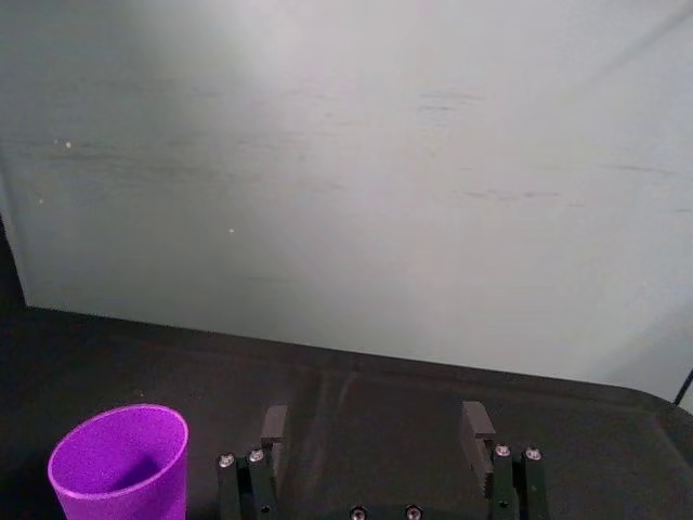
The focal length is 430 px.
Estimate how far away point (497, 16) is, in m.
0.585
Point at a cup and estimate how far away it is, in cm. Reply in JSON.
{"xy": [119, 460], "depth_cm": 23.8}
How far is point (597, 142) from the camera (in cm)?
61.2
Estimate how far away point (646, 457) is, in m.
0.337
